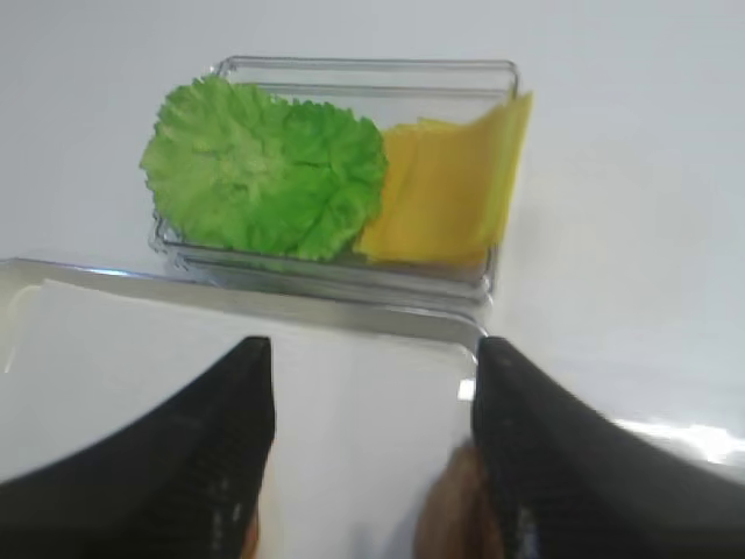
Suppose the yellow cheese slices at (x=447, y=186) gets carried past the lettuce leaf at (x=267, y=165) to its far side. Would it go right or left across the image?
Left.

If a text caption were centered exactly between the lettuce leaf at (x=267, y=165) and the yellow cheese slices at (x=447, y=186), on which side of the caption would the lettuce leaf at (x=267, y=165) be: left or right?
Left.

